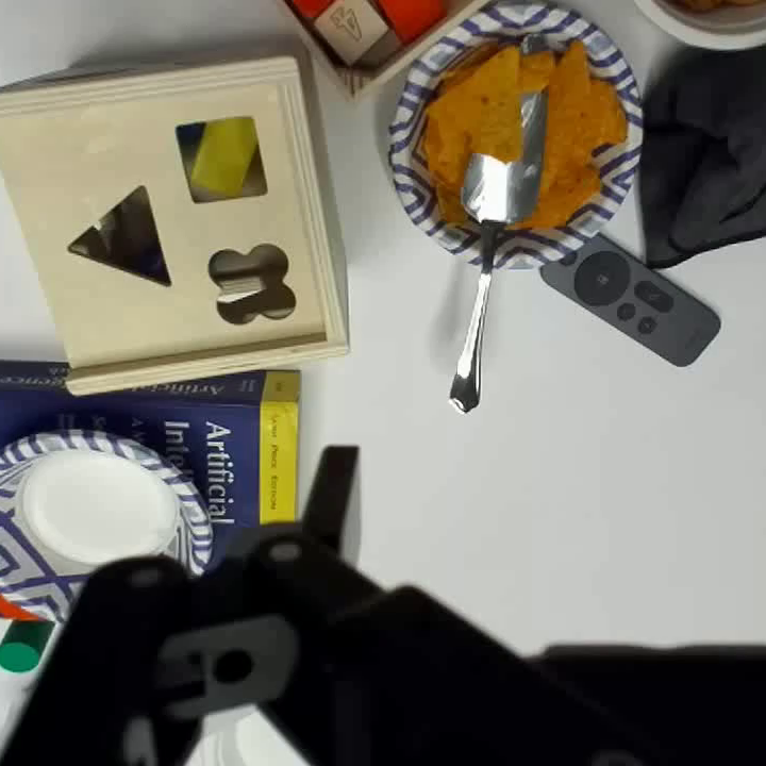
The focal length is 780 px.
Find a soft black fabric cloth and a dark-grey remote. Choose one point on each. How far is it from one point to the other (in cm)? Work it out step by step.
Soft black fabric cloth: pixel (755, 115), depth ≈ 44.6 cm
Dark-grey remote: pixel (604, 280), depth ≈ 52.8 cm
Gap across the image ≈ 10.7 cm
Depth gap = 52.8 - 44.6 = 8.2 cm
Distance = sqrt(gap across the image^2 + depth gap^2) = sqrt(10.7^2 + 8.2^2) = 13.5 cm
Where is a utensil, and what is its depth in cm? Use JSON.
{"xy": [500, 193], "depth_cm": 47.2}
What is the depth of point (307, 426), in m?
0.565
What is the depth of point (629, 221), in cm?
51.5
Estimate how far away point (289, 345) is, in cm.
39.2
